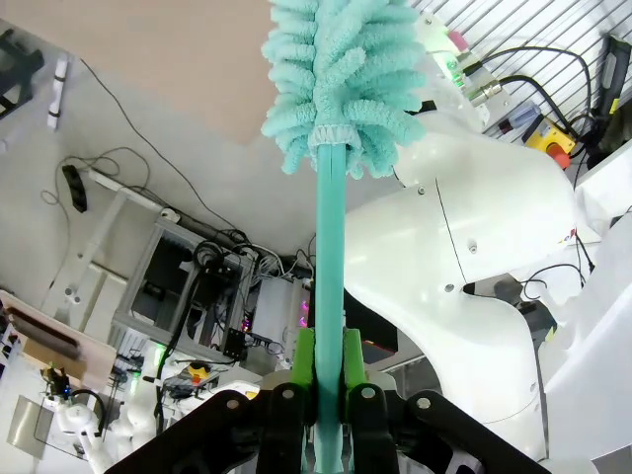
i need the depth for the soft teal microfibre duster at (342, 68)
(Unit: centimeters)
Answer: 10.8 cm.
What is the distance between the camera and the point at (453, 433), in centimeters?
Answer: 8.5 cm.
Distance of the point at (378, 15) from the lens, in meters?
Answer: 0.112 m.
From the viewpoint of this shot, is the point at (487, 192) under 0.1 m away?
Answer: No.
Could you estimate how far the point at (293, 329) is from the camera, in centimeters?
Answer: 205.4 cm.
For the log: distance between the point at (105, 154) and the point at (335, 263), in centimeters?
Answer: 195.8 cm.
